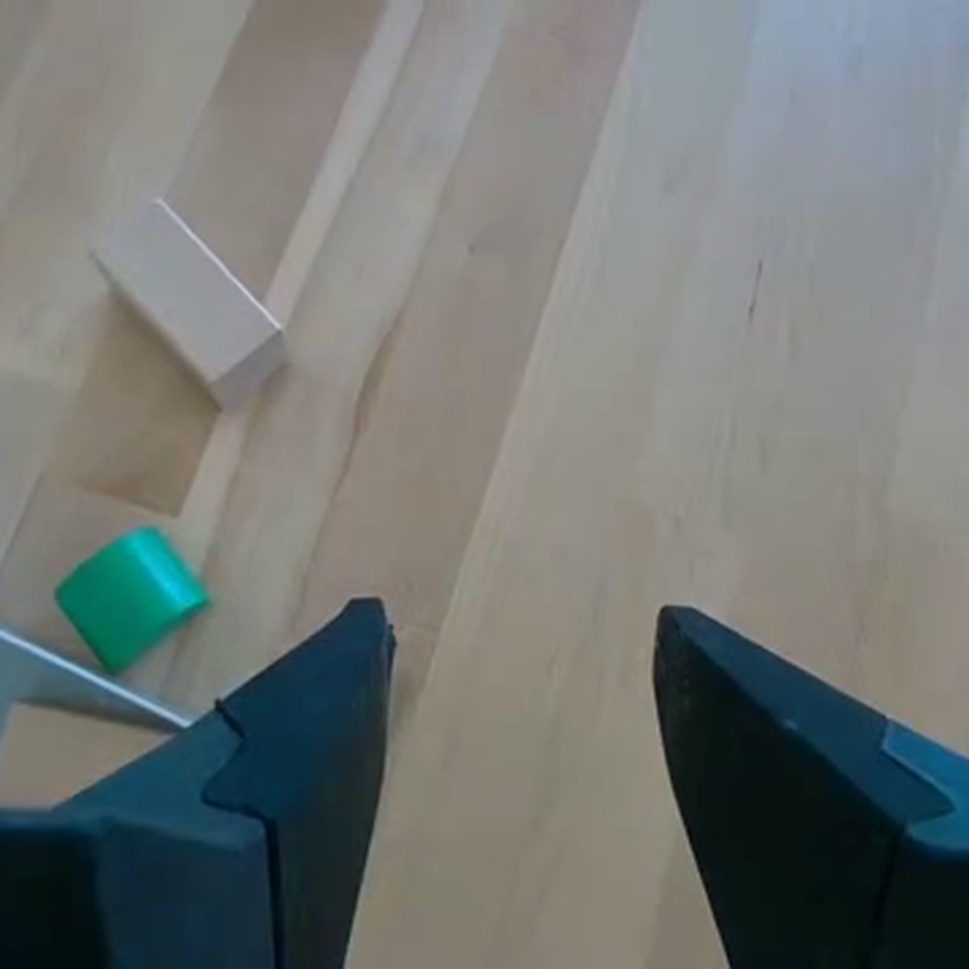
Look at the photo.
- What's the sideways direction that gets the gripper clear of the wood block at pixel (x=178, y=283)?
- Right
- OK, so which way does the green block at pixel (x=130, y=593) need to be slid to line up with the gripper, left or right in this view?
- Right
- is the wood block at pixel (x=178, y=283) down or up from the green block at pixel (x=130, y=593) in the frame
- Up
